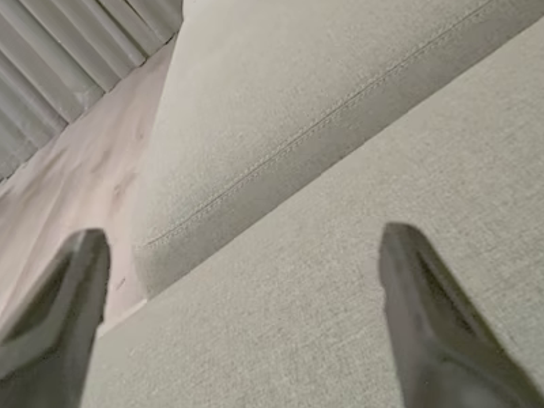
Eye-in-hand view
Question: Which one is farther, camera-wise: the spot at pixel x=275, y=12 or the spot at pixel x=30, y=119?
Answer: the spot at pixel x=30, y=119

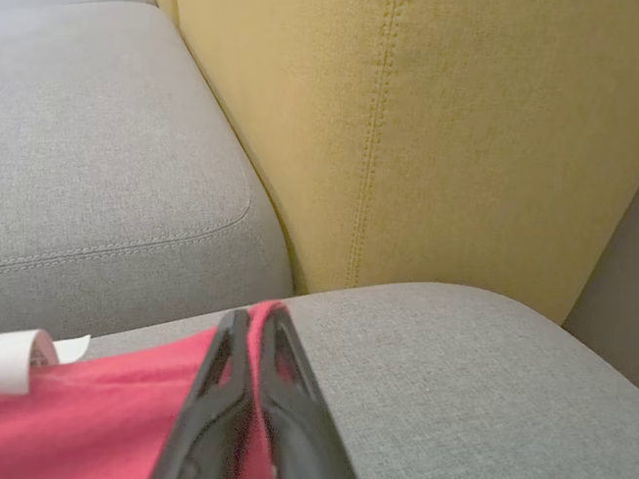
Question: Which one is farther, camera-wise: the spot at pixel x=226, y=134 or the spot at pixel x=7, y=242?
Answer: the spot at pixel x=226, y=134

